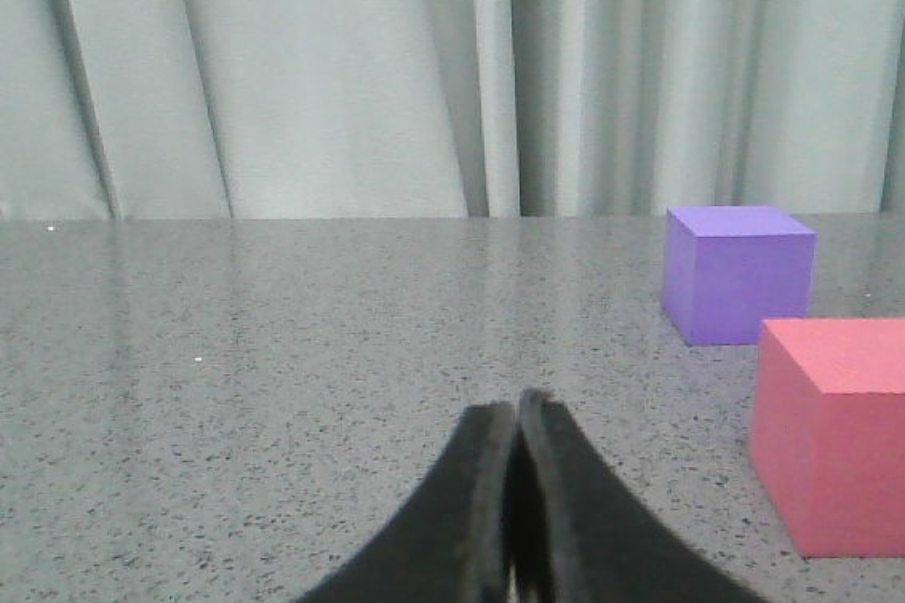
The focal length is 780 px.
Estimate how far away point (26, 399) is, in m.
0.359
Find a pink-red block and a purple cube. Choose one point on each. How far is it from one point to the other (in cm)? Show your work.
Pink-red block: at (883, 435), depth ≈ 23.9 cm
Purple cube: at (737, 261), depth ≈ 39.4 cm
Gap in the image plane ≈ 5.5 cm
Depth gap = 39.4 - 23.9 = 15.5 cm
Total distance = sqrt(gap in the image plane^2 + depth gap^2) = sqrt(5.5^2 + 15.5^2) = 16.4 cm
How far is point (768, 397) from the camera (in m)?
0.283
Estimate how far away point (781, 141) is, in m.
0.671
